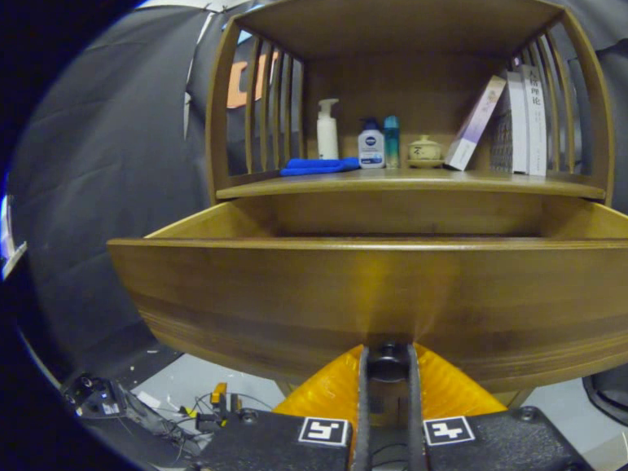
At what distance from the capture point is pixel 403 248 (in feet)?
0.378

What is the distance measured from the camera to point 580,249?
83 millimetres

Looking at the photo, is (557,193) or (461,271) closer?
(461,271)

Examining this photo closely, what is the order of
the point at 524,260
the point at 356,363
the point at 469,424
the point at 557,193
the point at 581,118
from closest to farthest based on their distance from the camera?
the point at 469,424 → the point at 524,260 → the point at 356,363 → the point at 557,193 → the point at 581,118

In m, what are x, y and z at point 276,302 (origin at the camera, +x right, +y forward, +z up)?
(-0.023, 0.149, -0.043)

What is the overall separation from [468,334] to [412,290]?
0.153ft

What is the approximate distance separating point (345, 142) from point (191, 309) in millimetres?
595

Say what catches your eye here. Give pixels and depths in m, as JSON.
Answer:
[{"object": "books", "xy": [530, 123], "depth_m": 0.323}, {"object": "drawer knob", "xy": [388, 367], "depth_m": 0.113}]

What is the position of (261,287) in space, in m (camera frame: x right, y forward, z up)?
(-0.031, 0.148, -0.033)

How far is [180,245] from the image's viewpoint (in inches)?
6.38

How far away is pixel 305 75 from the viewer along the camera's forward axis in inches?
23.57

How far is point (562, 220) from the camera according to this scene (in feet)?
0.838

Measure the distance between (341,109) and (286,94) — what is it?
154 mm

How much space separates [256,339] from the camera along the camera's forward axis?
16.6cm

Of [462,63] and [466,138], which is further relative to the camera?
[462,63]

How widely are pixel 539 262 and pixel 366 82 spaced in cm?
65.9

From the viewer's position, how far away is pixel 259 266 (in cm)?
14.4

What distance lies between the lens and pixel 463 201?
35.7 centimetres
